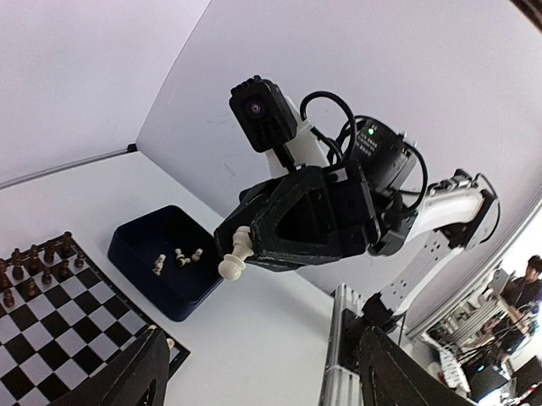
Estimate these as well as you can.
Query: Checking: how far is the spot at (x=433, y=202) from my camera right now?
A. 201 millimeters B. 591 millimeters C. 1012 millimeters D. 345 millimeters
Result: D
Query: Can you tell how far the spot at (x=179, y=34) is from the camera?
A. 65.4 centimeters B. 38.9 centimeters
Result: A
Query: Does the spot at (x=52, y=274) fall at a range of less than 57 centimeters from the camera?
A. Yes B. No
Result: A
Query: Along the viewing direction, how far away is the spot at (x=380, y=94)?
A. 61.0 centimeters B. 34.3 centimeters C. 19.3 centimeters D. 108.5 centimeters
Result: A
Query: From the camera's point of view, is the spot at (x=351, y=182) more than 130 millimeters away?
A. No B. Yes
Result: B
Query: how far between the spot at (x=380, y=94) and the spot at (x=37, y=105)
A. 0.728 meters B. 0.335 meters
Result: A
